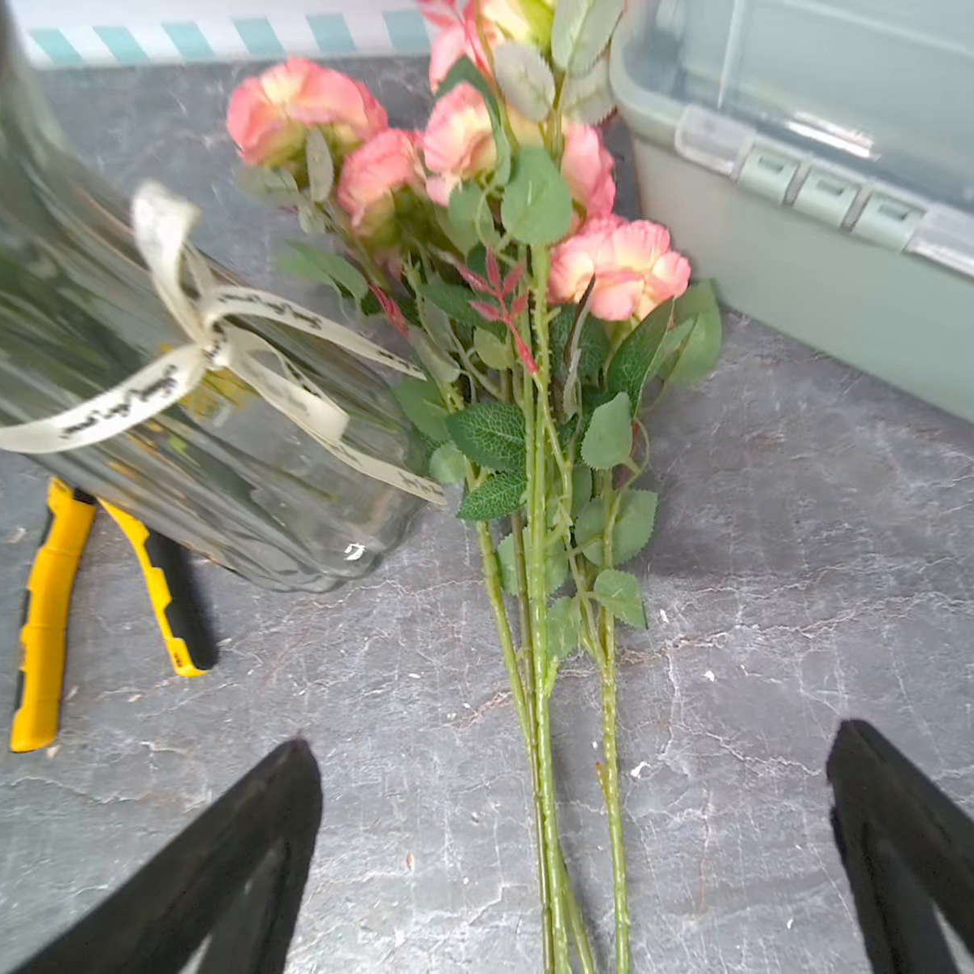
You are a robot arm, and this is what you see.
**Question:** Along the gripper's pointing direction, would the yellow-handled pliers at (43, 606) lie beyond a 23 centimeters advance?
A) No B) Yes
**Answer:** A

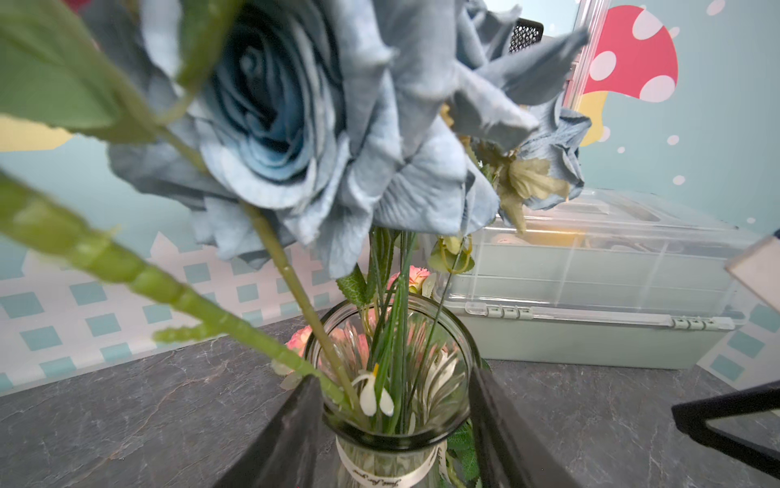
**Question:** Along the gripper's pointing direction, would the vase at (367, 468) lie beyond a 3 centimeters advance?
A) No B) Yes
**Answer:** A

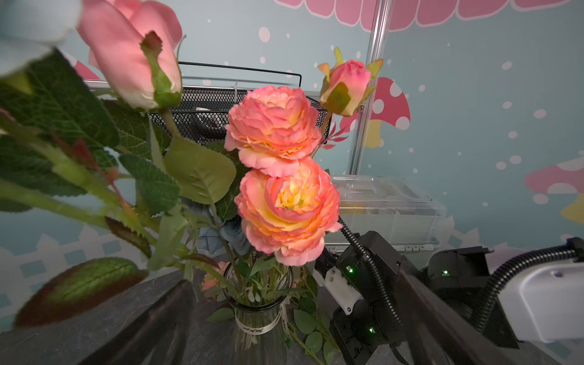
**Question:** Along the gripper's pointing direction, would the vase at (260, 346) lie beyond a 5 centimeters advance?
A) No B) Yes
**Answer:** B

